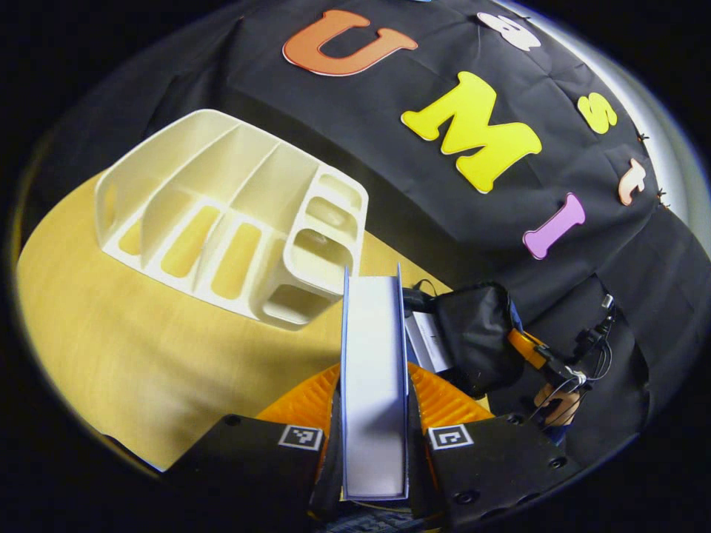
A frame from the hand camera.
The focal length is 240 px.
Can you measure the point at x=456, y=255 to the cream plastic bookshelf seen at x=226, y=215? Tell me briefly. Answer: My estimate is 69.2 centimeters.
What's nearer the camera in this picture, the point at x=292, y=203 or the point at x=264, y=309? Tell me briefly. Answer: The point at x=264, y=309 sits closer.
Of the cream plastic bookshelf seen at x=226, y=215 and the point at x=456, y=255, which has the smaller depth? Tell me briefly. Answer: I'd say the cream plastic bookshelf seen at x=226, y=215.
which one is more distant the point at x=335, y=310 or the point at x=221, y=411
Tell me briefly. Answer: The point at x=335, y=310 is further.
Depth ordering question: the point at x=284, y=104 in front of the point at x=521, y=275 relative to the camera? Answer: yes
